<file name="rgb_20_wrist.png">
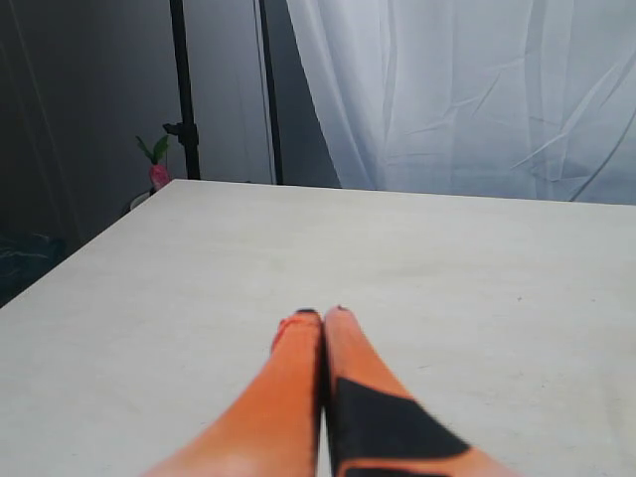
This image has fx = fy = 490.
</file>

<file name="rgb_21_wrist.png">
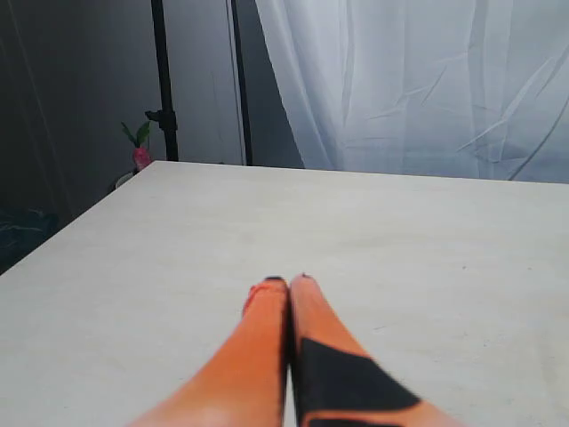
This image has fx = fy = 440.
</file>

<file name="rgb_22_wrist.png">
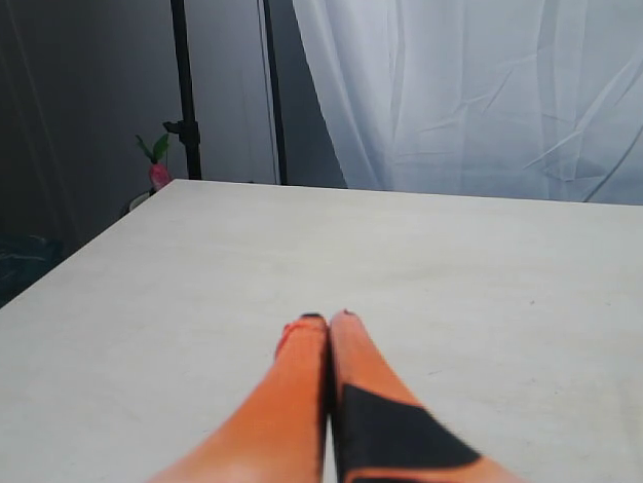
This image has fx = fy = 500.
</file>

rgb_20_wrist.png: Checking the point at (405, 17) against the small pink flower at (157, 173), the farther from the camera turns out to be the small pink flower at (157, 173).
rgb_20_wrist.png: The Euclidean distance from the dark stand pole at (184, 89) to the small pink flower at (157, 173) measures 24.7 cm.
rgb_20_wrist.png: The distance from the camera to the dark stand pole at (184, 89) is 75.0 cm.
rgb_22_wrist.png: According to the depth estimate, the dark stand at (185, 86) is 74.1 cm from the camera.
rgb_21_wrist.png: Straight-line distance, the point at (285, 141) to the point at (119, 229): 55.6 cm.
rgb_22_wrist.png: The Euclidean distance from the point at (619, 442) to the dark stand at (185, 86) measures 66.8 cm.
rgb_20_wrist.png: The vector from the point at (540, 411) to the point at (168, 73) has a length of 108.0 cm.
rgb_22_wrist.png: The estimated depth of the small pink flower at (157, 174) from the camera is 93.9 cm.
